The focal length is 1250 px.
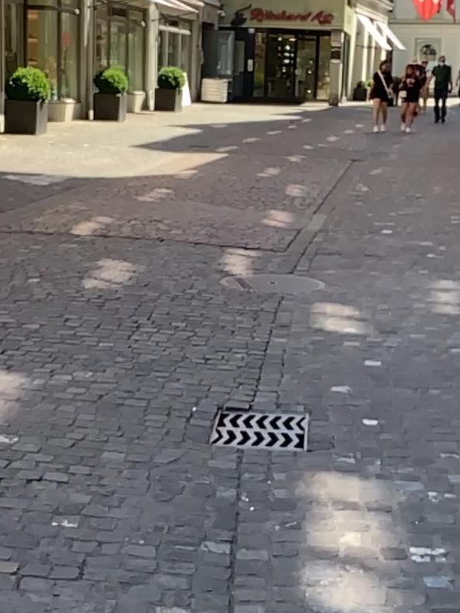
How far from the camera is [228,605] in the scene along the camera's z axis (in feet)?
10.8

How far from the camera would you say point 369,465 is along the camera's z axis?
4.54m

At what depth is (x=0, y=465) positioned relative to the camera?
14.2 ft

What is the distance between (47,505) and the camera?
3.99 metres
